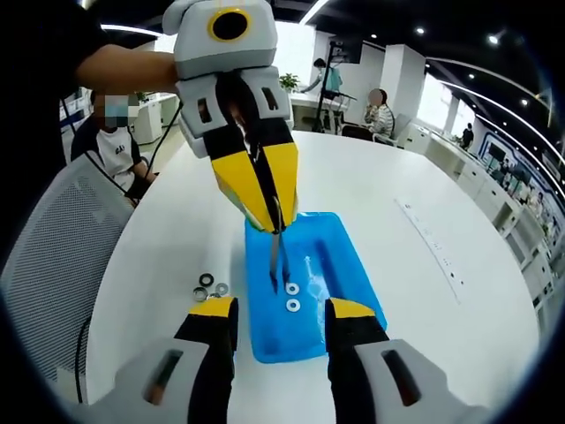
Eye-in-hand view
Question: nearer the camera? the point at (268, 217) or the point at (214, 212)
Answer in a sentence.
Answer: The closer one is the point at (268, 217).

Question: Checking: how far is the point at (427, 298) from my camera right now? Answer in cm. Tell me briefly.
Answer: Estimated at 20.3 centimeters.

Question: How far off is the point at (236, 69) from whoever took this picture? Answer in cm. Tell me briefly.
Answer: 10.9 centimeters.

